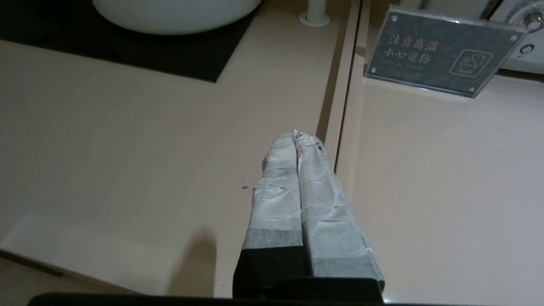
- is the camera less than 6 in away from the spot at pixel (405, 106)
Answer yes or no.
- No.
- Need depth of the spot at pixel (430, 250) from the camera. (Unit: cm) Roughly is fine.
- ~27 cm.
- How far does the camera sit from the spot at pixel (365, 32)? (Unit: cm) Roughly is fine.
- ~45 cm.
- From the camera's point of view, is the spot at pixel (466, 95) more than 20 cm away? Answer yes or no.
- Yes.
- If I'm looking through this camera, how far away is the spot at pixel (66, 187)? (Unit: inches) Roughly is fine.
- ~11 in.
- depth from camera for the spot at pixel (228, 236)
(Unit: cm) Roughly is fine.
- ~27 cm.
